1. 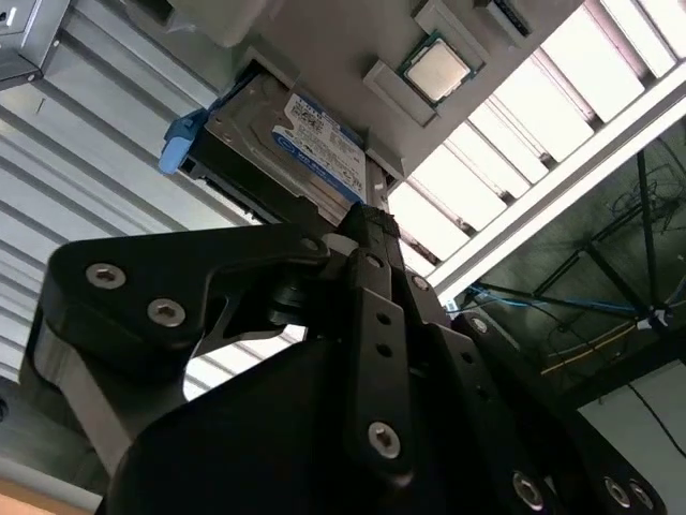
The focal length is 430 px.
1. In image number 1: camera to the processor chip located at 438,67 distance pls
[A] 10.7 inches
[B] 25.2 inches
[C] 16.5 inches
A
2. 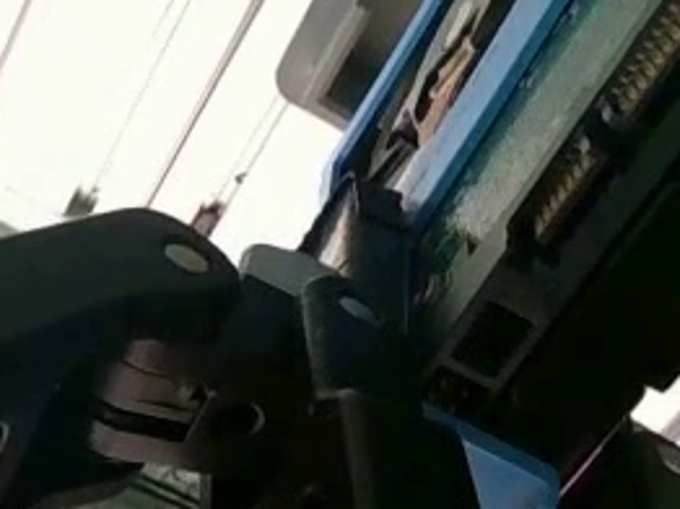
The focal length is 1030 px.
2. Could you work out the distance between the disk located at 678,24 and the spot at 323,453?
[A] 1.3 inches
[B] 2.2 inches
B
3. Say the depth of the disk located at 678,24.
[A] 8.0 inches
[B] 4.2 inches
B
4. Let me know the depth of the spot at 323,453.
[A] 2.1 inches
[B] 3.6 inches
B
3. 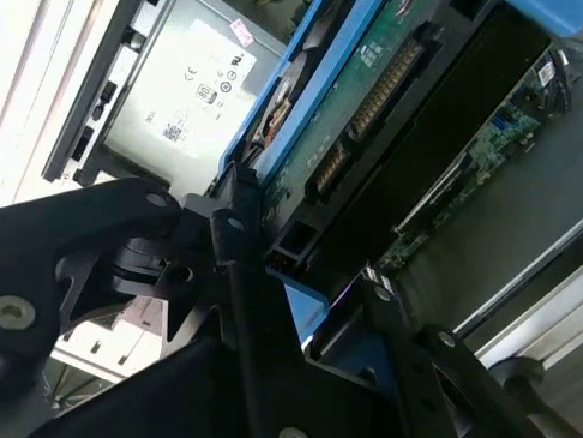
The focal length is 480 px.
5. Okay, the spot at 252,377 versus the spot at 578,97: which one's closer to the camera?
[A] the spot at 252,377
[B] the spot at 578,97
A
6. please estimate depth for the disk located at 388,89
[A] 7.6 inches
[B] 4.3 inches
B
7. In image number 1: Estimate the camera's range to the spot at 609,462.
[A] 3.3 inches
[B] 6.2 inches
A
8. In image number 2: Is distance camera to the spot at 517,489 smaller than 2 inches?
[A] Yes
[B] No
B
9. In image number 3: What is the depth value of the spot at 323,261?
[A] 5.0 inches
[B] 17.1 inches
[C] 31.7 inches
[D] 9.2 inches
A
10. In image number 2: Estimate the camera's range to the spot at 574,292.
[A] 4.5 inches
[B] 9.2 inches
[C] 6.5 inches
A
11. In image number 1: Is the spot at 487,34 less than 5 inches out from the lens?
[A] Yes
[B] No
B
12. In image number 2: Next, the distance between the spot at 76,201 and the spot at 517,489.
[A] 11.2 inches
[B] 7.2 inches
A
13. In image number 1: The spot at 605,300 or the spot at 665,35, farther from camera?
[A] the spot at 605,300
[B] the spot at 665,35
A
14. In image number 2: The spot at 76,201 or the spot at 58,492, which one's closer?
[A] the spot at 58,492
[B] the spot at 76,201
A
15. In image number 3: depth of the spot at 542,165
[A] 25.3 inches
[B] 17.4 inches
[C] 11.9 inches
B
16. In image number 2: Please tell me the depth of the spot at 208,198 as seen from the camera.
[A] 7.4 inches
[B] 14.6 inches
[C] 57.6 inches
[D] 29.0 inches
B
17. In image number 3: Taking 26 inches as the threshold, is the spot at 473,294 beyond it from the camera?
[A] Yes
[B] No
B
